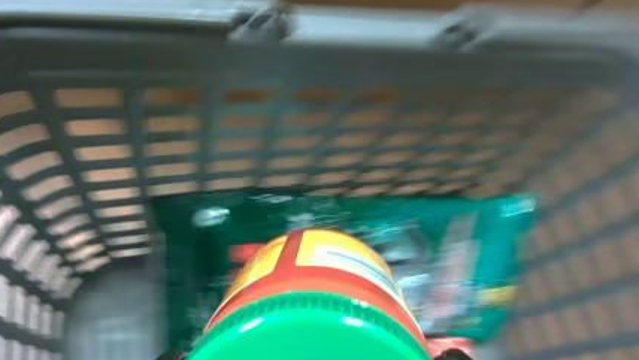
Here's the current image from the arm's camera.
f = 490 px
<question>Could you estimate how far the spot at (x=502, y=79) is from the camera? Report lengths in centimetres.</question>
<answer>approximately 26.3 centimeters</answer>
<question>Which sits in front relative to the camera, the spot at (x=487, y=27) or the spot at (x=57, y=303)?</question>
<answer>the spot at (x=487, y=27)</answer>
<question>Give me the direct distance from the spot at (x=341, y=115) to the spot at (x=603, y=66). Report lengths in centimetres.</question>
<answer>approximately 14.7 centimeters</answer>
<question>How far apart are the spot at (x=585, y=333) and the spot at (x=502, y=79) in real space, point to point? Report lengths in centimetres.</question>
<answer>approximately 20.7 centimeters</answer>
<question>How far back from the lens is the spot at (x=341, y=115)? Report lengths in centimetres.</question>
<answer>approximately 26.5 centimeters</answer>
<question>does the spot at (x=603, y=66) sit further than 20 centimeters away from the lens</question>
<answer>yes</answer>
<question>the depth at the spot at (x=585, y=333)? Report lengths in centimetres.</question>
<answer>approximately 34.4 centimeters</answer>
